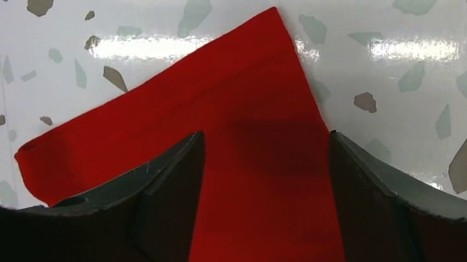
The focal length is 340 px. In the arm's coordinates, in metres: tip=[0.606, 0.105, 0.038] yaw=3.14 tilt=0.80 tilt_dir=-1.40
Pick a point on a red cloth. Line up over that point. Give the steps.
Red cloth: pixel (267, 240)
Spot straight below the gripper: (270, 133)
Error right in the picture ≈ -0.002 m
Error up in the picture ≈ -0.056 m
Picture right, in the arm's axes = (cos(yaw), sin(yaw)) = (cos(3.14), sin(3.14)) = (-1.000, 0.002)
Picture up, in the arm's axes = (-sin(yaw), cos(yaw)) = (-0.002, -1.000)
Move = error right · picture right + error up · picture up = -0.002 · (-1.000, 0.002) + (-0.056) · (-0.002, -1.000) = (0.002, 0.056) m
Goal = tip + move = (0.606, 0.105) + (0.002, 0.056) = (0.608, 0.161) m
Length of the move = √(0.002² + 0.056²) = 0.056 m
Already lined up (within 0.02 m)? 0.056 ≥ 0.02, so no
